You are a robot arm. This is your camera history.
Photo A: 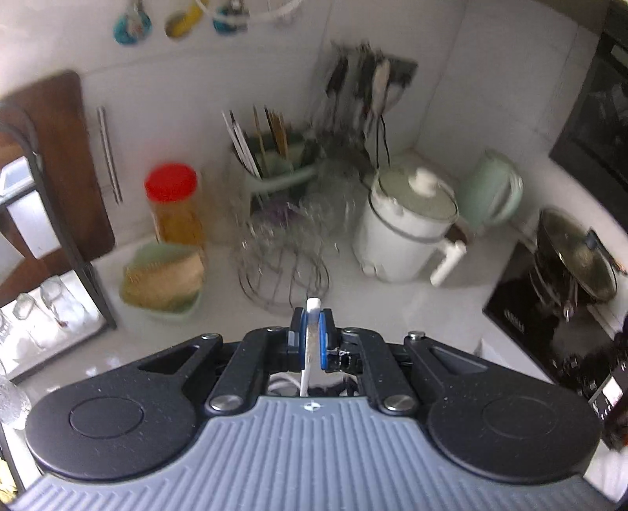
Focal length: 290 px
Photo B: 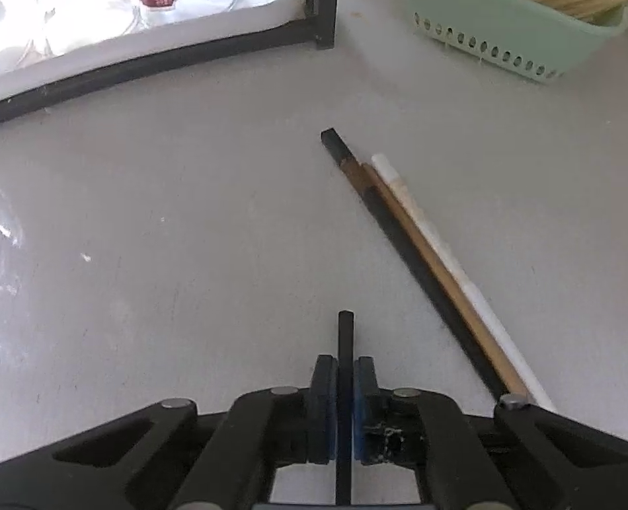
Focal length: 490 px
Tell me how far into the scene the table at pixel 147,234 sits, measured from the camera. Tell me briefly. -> Roughly 20.5 cm.
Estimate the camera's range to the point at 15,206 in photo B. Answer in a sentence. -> Its depth is about 21.1 cm.
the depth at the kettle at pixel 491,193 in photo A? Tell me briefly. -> 68.2 cm.
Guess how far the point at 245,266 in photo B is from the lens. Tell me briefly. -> Estimated at 19.9 cm.
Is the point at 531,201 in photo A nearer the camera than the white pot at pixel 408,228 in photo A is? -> Nope
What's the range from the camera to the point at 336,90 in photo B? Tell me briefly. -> Estimated at 24.9 cm.
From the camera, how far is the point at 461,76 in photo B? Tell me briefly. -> Depth: 25.8 cm.
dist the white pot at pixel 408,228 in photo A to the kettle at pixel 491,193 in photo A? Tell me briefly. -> About 38.6 cm apart.
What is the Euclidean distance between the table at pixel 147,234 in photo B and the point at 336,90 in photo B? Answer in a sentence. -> My estimate is 12.1 cm.
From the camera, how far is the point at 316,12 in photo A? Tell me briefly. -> 43.9 cm, roughly.
